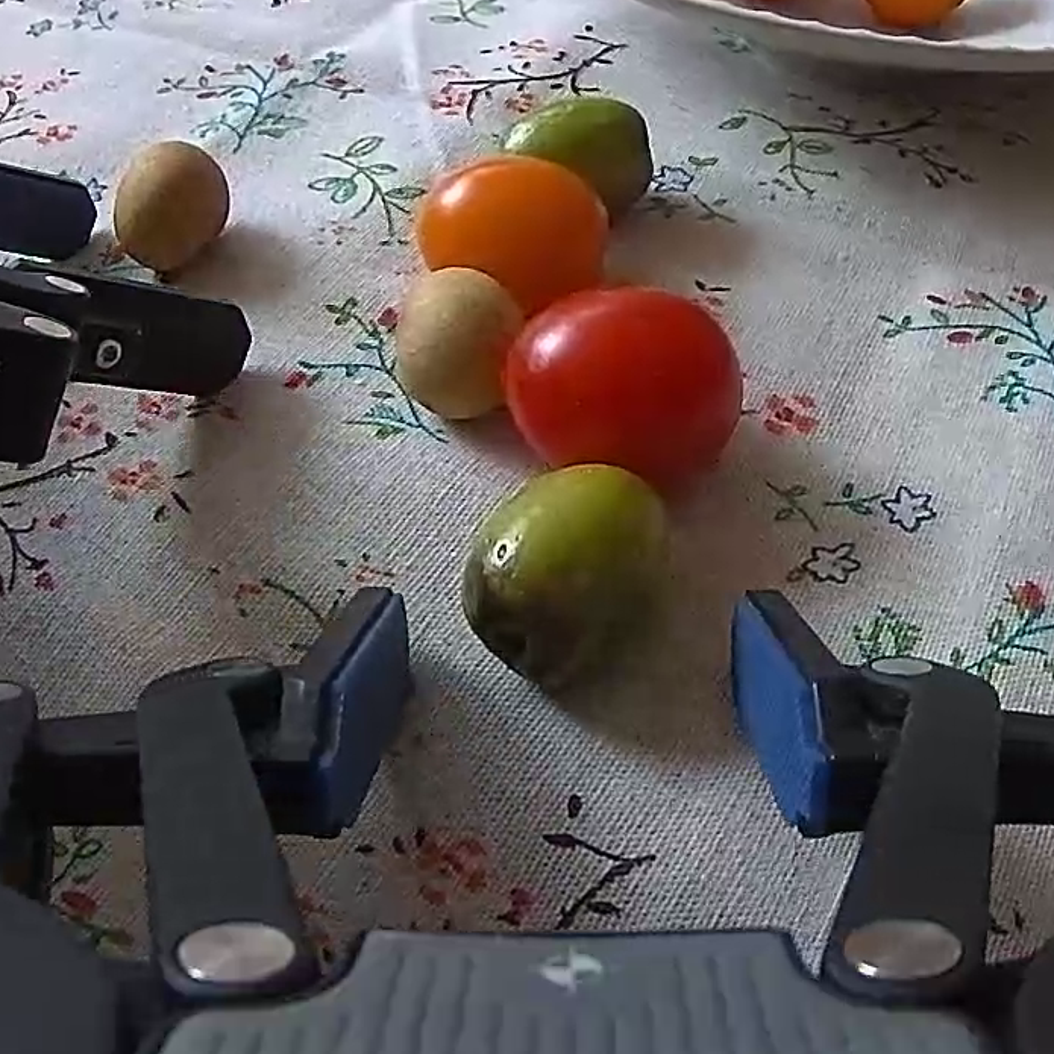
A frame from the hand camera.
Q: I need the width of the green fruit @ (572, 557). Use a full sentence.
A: The physical width of the green fruit @ (572, 557) comes out to 3.2 centimeters.
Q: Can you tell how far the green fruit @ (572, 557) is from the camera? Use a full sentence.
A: The distance between the lens and the green fruit @ (572, 557) is 15.0 centimeters.
